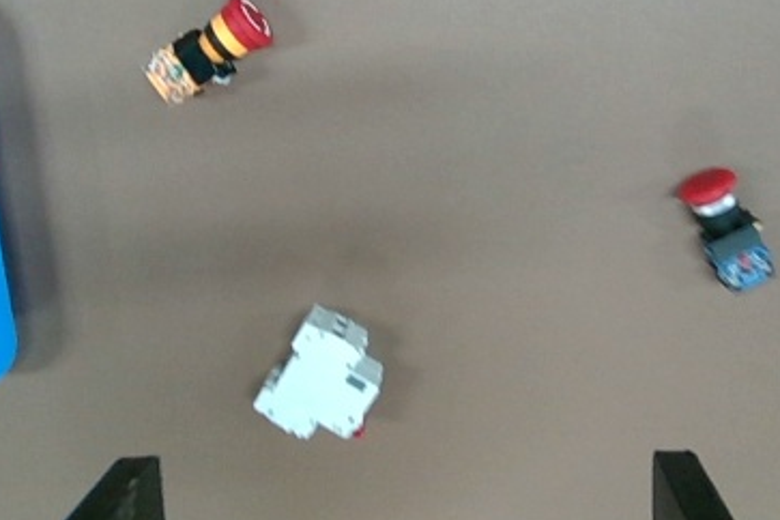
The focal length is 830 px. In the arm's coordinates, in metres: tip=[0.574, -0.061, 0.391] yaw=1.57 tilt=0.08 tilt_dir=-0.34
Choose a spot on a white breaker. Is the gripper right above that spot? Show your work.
White breaker: at (319, 377)
Spot straight below the gripper: (456, 140)
Gap right in the image ≈ -0.093 m
Gap up in the image ≈ -0.154 m
Image right, in the arm's axes = (cos(yaw), sin(yaw)) = (cos(1.57), sin(1.57)) = (0.001, 1.000)
Image up, in the arm's axes = (-sin(yaw), cos(yaw)) = (-1.000, 0.001)
Move = gap right × image right + gap up × image up = -0.093 × (0.001, 1.000) + (-0.154) × (-1.000, 0.001) = (0.154, -0.093) m
Goal = tip + move = (0.574, -0.061) + (0.154, -0.093) = (0.728, -0.154) m
Distance to move = √(0.154² + (-0.093)²) = 0.180 m
Lined up (within 0.02 m)? 0.180 ≥ 0.02, so no
